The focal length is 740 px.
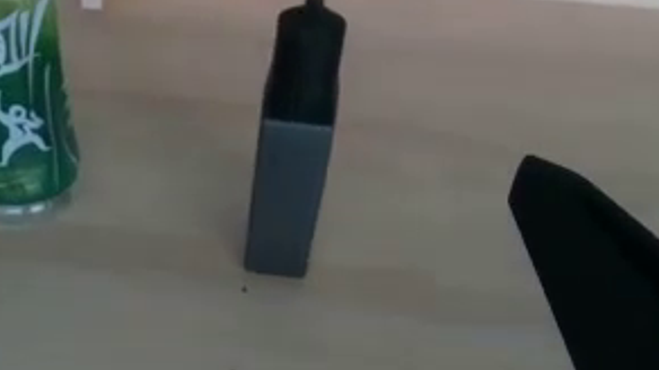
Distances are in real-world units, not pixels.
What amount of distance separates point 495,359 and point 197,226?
162 millimetres

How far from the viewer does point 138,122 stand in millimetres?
460

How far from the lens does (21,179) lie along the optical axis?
1.236 feet

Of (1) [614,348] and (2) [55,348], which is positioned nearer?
(1) [614,348]

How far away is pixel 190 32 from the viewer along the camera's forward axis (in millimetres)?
552

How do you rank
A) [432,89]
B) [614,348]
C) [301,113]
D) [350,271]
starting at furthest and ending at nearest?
[432,89]
[350,271]
[301,113]
[614,348]

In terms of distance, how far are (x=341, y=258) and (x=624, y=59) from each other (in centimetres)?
31.9

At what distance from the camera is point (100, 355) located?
323 mm

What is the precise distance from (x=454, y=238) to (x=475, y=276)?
0.094ft

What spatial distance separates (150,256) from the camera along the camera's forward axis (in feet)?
1.229

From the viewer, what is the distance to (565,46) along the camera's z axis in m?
0.612

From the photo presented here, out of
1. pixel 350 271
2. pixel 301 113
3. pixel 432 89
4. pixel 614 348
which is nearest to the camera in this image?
pixel 614 348

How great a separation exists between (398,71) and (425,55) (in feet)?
0.109

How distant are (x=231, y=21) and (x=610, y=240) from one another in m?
0.499

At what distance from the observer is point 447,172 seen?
1.535 ft

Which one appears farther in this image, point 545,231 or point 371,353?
point 371,353

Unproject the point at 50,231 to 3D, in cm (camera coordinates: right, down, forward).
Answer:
(-14.9, 2.5, 37.7)

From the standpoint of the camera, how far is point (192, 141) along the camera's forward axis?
0.455 meters

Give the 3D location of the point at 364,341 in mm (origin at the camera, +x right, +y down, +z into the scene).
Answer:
(15, 75, 356)

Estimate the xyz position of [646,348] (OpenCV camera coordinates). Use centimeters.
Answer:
(3.8, 2.0, 10.0)

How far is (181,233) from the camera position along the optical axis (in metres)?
0.392

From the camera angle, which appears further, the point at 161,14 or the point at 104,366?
the point at 161,14
